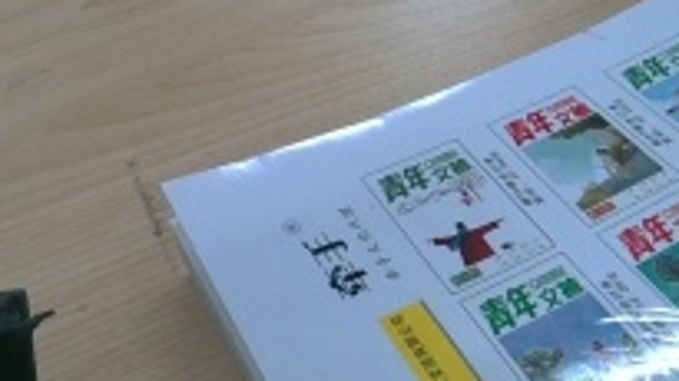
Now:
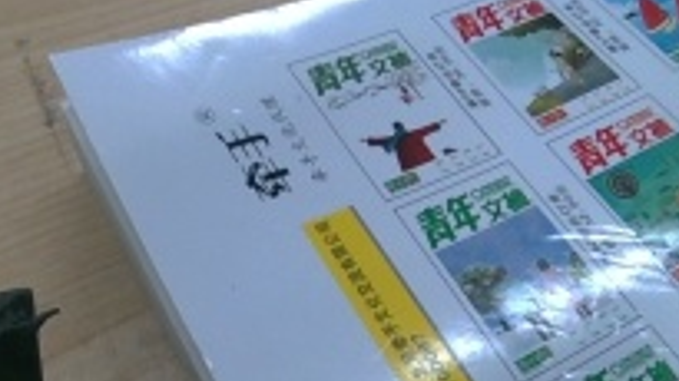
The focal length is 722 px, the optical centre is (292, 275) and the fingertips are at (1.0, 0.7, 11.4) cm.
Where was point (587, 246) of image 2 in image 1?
[639, 327]
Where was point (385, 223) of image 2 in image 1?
[452, 314]
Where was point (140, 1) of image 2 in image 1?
[231, 121]
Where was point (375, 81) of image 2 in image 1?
[439, 186]
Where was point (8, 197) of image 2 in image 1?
[126, 298]
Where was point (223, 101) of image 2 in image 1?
[307, 213]
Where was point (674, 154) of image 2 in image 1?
out of view
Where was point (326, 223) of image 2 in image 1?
[400, 316]
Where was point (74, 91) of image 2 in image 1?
[182, 211]
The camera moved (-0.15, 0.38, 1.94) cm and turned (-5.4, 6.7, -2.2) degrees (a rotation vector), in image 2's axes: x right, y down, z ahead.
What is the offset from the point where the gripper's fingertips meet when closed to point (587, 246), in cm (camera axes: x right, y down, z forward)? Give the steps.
In image 1: (639, 327)
Lens distortion: small
With the camera's turn undone = (639, 327) rotated by (5.4, -6.7, 2.2) degrees = (538, 269)
Shift in x = 538 − 587 = -49 px
Pixels from centre = 538 − 292 = 246 px
Depth = (focal length × move right − pixels from centre × move ahead) / shift = (722 × (-0.15) − 246 × 1.94) / (-49) = (-108.3 − 477.24) / (-49) = -585.54 / (-49) = 11.9 cm
Right of the camera = (x − centre x) × depth / focal length = (587 − 292) × 11.9 / 722 = 4.9 cm
Down from the camera = (y − centre y) × depth / focal length = (246 − 275) × 11.9 / 722 = -0.5 cm
Offset = (right, down, depth) − fingertips = (4.9, -0.5, 11.9) − (1.0, 0.7, 11.4) = (3.9, -1.2, 0.5) cm
Would closing now pinch that exact spot? maybe
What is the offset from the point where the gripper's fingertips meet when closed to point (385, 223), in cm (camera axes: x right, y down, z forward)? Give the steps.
In image 1: (452, 314)
Lens distortion: small
With the camera's turn undone = (452, 314) rotated by (5.4, -6.7, 2.2) degrees = (365, 250)
Shift in y = 250 − 223 = 27 px
Pixels from centre = 250 − 275 = -25 px
Depth = (focal length × move down − pixels from centre × move ahead) / shift = (722 × 0.38 − (-25) × 1.94) / 27 = (274.36 − (-48.5)) / 27 = 322.86 / 27 = 12.0 cm
Right of the camera = (x − centre x) × depth / focal length = (385 − 292) × 12.0 / 722 = 1.5 cm
Down from the camera = (y − centre y) × depth / focal length = (223 − 275) × 12.0 / 722 = -0.9 cm
Offset = (right, down, depth) − fingertips = (1.5, -0.9, 12.0) − (1.0, 0.7, 11.4) = (0.5, -1.6, 0.6) cm
Would closing now pinch that exact spot? maybe
